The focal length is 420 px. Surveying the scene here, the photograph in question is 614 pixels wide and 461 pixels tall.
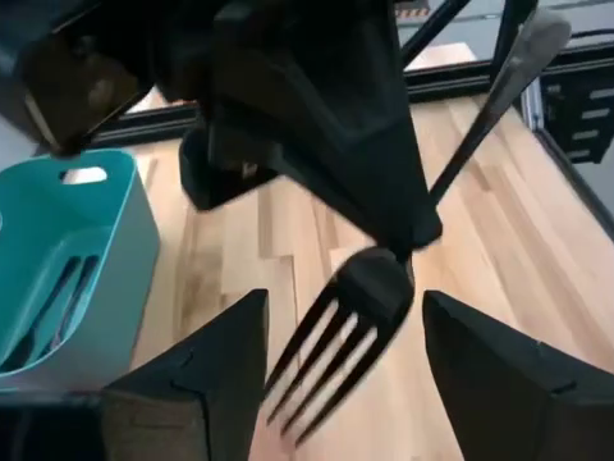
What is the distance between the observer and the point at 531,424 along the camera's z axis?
0.205 feet

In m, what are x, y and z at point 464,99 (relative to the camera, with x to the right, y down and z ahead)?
(0.257, -0.213, 0.671)

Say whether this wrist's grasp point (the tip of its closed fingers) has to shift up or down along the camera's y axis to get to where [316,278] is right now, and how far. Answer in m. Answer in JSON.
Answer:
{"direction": "down", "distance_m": 0.035}

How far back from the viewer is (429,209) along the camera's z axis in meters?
0.121

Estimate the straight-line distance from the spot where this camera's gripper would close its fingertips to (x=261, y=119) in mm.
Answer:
67

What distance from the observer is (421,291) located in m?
0.449

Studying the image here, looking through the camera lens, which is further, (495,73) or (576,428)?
(495,73)

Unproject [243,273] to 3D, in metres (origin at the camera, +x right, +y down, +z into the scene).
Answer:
(-0.075, 0.051, 0.495)

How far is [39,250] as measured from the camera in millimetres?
524

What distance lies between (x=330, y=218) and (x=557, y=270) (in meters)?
0.265

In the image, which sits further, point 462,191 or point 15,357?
point 462,191

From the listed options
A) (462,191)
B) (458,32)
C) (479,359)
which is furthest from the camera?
(458,32)

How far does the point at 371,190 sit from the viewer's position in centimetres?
11.6

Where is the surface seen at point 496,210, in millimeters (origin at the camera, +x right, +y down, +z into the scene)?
(236, -25, 512)

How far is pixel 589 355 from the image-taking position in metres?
0.382

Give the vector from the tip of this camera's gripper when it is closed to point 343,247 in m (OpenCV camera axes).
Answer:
(0.033, 0.001, 0.394)

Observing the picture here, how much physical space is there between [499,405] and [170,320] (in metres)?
0.440

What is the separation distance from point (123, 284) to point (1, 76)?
1.128 feet

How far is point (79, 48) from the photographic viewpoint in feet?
0.375

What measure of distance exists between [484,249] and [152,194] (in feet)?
1.504

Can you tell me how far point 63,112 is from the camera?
0.397 ft

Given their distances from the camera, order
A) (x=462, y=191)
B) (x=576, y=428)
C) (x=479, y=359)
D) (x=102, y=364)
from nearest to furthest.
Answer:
(x=576, y=428) < (x=479, y=359) < (x=102, y=364) < (x=462, y=191)

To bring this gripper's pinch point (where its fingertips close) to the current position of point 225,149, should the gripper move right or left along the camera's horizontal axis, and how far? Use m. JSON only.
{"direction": "left", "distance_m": 0.039}

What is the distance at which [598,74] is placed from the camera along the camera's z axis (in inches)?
25.82

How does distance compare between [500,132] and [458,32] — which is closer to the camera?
[500,132]

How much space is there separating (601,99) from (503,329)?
789mm

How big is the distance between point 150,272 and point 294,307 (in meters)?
0.182
